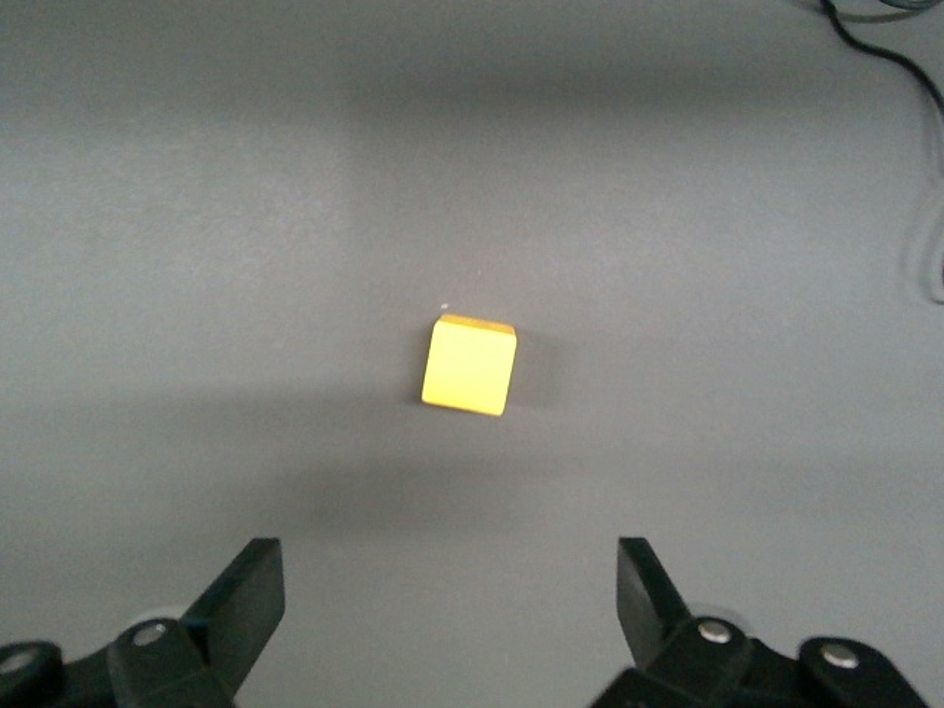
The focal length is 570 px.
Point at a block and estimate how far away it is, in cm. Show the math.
Position in the image: (469, 362)
Endpoints: (429, 357), (511, 371)
Size in pixels = sqrt((511 - 429)^2 + (371 - 357)^2) = 83 px
Physical size ≈ 4.9 cm
Depth = focal length * physical size / size in pixels = 570 * 4.9 / 83 = 33.7 cm
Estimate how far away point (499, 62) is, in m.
0.360
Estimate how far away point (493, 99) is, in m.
0.363
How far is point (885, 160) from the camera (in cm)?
36.4
